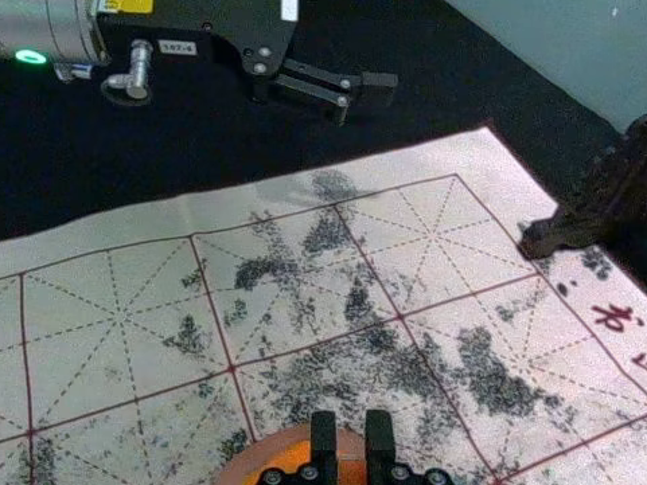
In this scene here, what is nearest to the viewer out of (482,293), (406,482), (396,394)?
(406,482)

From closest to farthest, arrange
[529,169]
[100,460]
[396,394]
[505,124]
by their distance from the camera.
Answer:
[100,460]
[396,394]
[529,169]
[505,124]

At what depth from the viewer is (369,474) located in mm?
140

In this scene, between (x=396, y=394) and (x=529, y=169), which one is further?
(x=529, y=169)

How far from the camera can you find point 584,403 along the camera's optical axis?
0.876 ft

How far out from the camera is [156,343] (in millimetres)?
281

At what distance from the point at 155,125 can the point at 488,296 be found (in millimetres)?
274

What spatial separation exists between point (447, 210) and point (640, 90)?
0.19 meters

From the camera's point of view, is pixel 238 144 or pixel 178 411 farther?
pixel 238 144

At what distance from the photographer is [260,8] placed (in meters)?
0.26

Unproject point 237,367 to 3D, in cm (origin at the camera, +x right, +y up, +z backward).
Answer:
(-4.4, -6.5, -27.2)

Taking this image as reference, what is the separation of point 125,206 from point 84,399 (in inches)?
5.34

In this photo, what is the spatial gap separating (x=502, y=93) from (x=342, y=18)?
0.618 feet

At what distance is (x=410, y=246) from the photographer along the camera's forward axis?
337mm

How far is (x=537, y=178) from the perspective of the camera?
15.25 inches

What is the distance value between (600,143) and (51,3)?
38.7 centimetres

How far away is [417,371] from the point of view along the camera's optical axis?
27.7cm

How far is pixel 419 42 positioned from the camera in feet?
1.71

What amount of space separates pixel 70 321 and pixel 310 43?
0.34 m

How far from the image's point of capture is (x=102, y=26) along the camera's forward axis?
25.4 cm

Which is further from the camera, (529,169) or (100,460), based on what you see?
(529,169)

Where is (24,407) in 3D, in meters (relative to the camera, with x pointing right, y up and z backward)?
(-0.145, -0.081, -0.254)

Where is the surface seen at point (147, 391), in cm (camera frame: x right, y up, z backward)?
(-8.8, -7.5, -26.3)
